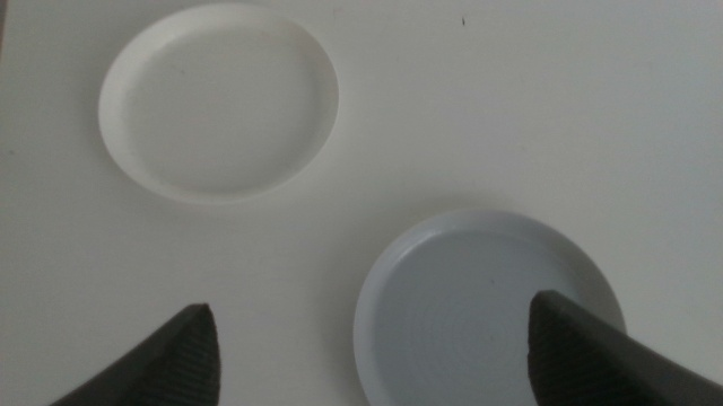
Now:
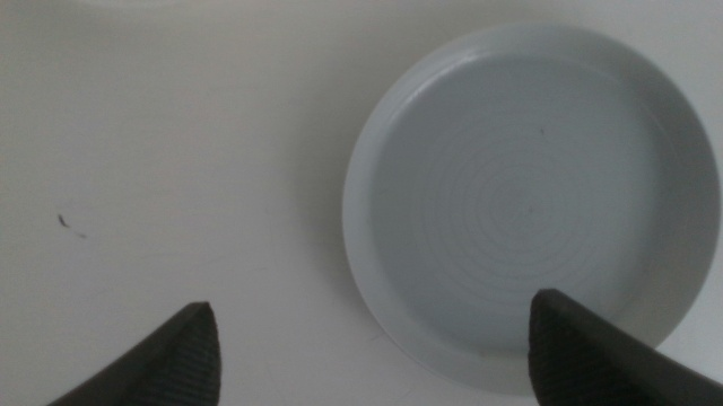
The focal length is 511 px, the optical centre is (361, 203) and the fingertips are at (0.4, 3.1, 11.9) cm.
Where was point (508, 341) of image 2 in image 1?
out of view
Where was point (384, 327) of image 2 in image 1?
out of view
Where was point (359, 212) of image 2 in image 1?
[365, 341]
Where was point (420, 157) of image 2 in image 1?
[408, 300]
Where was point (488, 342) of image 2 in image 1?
out of view
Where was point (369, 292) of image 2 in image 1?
[373, 399]
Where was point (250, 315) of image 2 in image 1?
out of view
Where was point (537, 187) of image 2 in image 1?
[494, 321]
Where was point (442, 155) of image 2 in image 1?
[423, 298]
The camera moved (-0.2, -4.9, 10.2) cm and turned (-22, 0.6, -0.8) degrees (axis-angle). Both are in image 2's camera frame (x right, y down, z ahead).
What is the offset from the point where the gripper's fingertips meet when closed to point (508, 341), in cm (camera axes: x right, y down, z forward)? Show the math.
Same point in image 1: out of view, so can't triangulate
Depth by eye ≈ 25.8 cm
Right of the camera = (x − centre x) × depth ÷ focal length = (508 − 361) × 25.8 ÷ 511 = 7.4 cm
Down from the camera = (y − centre y) × depth ÷ focal length = (341 − 203) × 25.8 ÷ 511 = 7.0 cm
Offset = (right, down, depth) − fingertips = (7.4, 7.0, 25.8) − (0.4, 3.1, 11.9) = (7.0, 3.9, 13.9) cm
Is that point where the fingertips would close? no
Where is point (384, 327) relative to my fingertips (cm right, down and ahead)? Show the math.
Same point in image 1: out of view, so can't triangulate
Depth by eye ≈ 24.9 cm
Right of the camera = (x − centre x) × depth ÷ focal length = (384 − 361) × 24.9 ÷ 511 = 1.1 cm
Down from the camera = (y − centre y) × depth ÷ focal length = (327 − 203) × 24.9 ÷ 511 = 6.0 cm
Offset = (right, down, depth) − fingertips = (1.1, 6.0, 24.9) − (0.4, 3.1, 11.9) = (0.7, 2.9, 13.0) cm
Is that point where the fingertips would close? no
